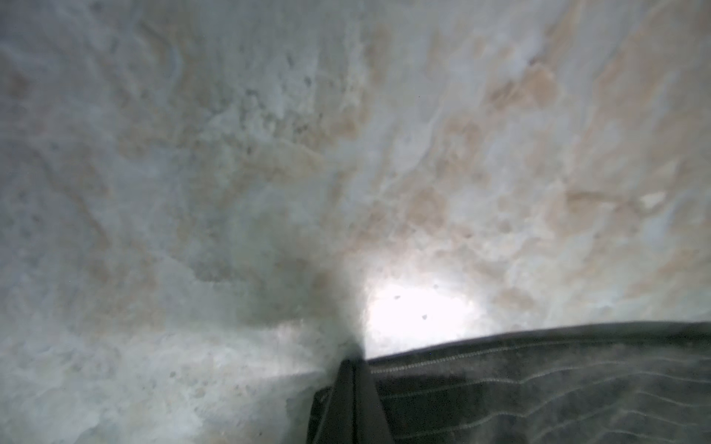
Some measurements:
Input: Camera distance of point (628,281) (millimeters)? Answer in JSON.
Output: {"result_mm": 92}
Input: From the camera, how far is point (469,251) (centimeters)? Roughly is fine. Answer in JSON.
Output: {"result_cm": 8}
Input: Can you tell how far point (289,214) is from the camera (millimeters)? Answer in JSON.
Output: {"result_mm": 72}
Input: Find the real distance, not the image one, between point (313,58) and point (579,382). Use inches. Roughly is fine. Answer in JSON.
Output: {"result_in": 6}
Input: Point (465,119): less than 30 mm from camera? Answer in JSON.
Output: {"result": false}
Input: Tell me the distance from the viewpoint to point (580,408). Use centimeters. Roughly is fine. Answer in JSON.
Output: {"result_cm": 12}
